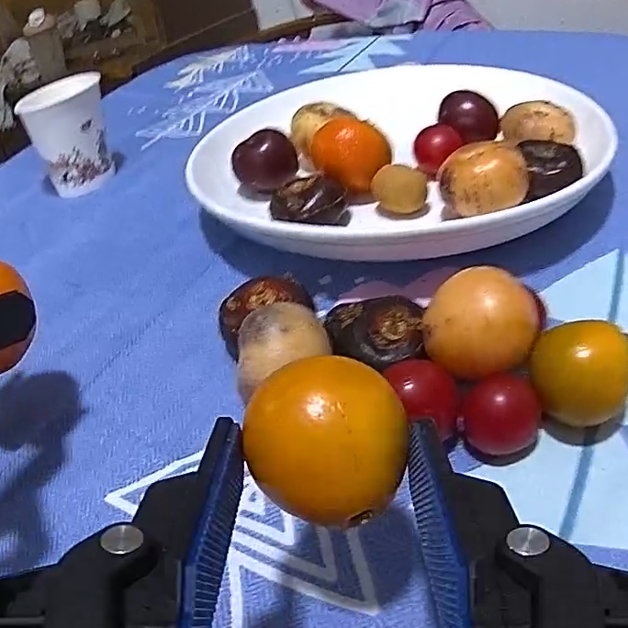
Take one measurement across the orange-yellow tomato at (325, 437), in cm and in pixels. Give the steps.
True size ~ 3.7 cm
Edges: (312, 523), (338, 356)
Size in the image = sqrt((338 - 312)**2 + (523 - 356)**2) = 169 px
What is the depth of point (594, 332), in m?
0.171
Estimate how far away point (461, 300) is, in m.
0.182
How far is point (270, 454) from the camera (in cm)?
11.6
